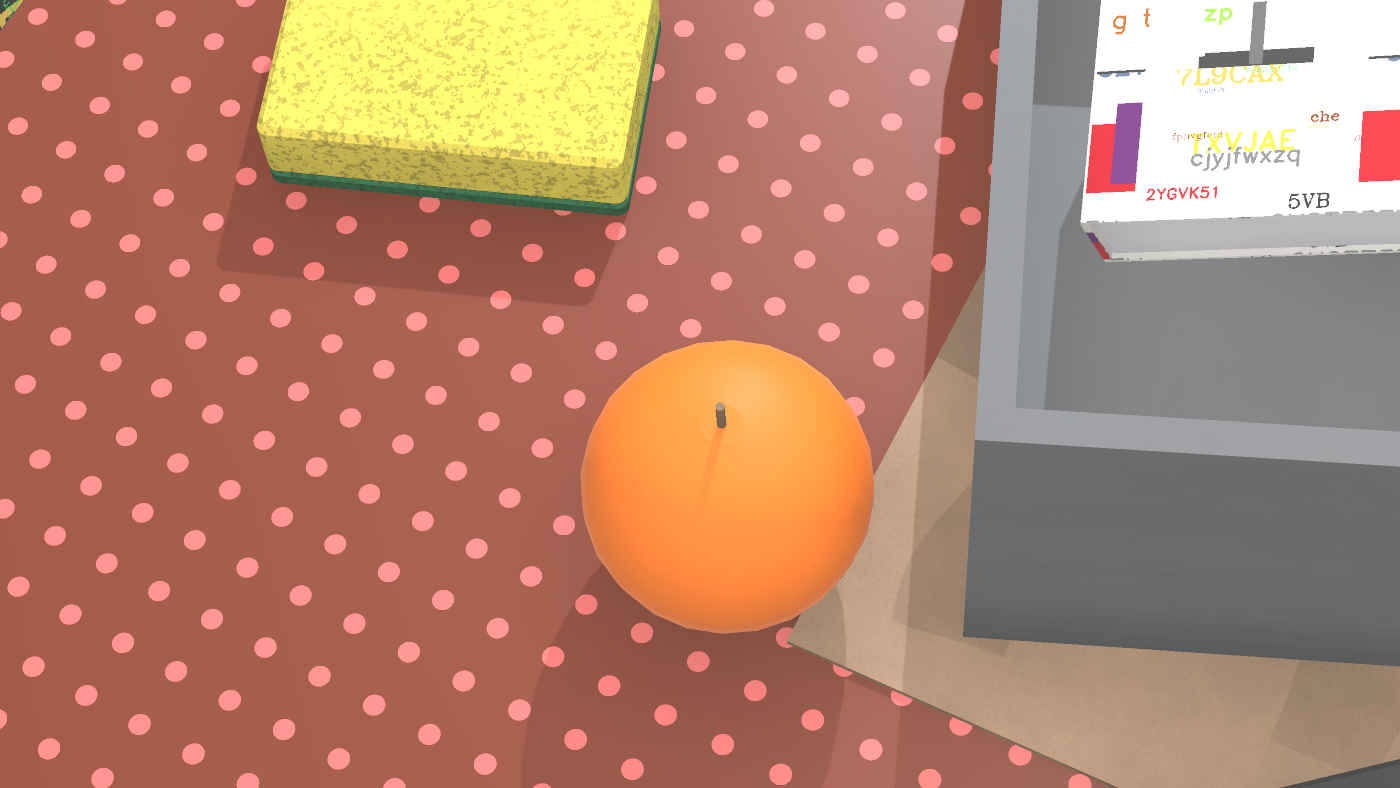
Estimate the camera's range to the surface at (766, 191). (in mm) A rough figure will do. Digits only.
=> 956
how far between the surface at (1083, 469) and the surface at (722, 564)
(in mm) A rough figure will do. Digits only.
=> 103
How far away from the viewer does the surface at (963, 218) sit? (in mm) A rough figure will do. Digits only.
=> 948
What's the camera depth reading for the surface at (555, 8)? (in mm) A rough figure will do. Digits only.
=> 954
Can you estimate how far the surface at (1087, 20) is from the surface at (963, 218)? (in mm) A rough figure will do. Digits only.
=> 77
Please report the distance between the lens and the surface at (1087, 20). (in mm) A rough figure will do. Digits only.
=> 973
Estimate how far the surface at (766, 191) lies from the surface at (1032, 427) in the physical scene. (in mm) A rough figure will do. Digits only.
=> 200
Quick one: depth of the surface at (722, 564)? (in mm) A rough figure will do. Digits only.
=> 834
